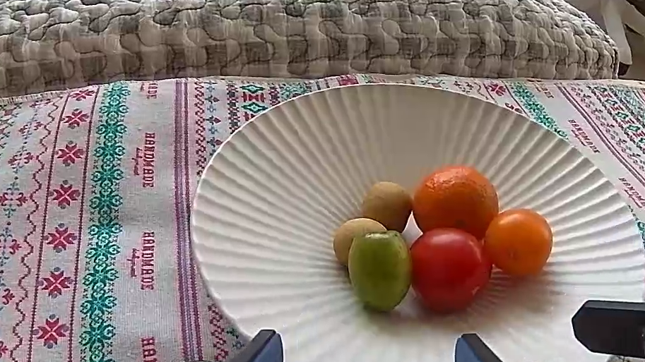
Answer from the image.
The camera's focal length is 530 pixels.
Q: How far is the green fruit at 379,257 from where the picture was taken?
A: 22 cm.
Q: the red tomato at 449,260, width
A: 4 cm.
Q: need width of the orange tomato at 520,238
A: 3 cm.
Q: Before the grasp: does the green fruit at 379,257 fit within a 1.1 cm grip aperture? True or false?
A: False.
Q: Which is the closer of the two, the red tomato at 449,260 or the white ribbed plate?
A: The red tomato.
